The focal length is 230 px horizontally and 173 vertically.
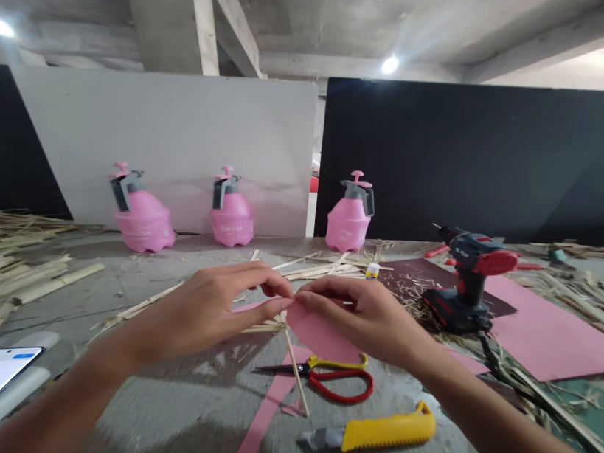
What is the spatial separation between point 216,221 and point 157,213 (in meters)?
0.15

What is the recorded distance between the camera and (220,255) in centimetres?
67.9

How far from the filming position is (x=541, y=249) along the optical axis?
0.81 metres

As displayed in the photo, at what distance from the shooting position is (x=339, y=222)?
67.6 centimetres

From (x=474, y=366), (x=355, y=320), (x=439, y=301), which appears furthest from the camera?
(x=439, y=301)

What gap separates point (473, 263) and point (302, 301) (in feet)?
0.96

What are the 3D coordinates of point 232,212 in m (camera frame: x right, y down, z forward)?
(-0.203, -0.052, 0.681)

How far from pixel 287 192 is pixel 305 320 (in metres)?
0.61

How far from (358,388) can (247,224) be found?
562 mm

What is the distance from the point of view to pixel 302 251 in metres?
0.73

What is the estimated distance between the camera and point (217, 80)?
2.104ft

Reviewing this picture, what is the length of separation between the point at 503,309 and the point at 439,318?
0.496 ft

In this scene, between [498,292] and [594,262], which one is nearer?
[498,292]

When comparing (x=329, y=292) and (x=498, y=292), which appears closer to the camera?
(x=329, y=292)

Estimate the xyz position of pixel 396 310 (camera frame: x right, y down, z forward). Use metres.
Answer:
(0.081, 0.095, 0.192)

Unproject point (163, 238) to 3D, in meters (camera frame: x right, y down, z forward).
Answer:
(-0.404, 0.048, 0.682)

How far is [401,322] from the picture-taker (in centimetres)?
18.3

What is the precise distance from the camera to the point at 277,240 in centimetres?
82.2

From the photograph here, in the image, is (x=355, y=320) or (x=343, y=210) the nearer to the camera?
(x=355, y=320)

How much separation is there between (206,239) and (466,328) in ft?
2.51

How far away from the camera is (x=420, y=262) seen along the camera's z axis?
0.67m

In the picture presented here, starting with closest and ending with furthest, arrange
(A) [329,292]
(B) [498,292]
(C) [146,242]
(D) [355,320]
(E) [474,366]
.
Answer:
(D) [355,320] < (A) [329,292] < (E) [474,366] < (B) [498,292] < (C) [146,242]

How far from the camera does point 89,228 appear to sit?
86.0 cm
